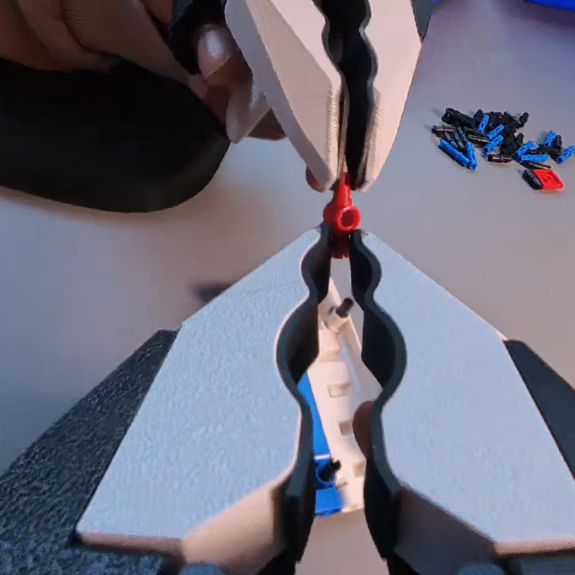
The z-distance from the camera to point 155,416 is 82 mm.
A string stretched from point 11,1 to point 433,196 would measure 233 mm.
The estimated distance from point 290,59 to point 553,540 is 127 mm.
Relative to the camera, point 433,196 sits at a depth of 313 mm.
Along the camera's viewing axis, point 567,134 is 387 mm out.
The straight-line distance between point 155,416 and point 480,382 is 50 mm.
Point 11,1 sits 265 mm from the camera.
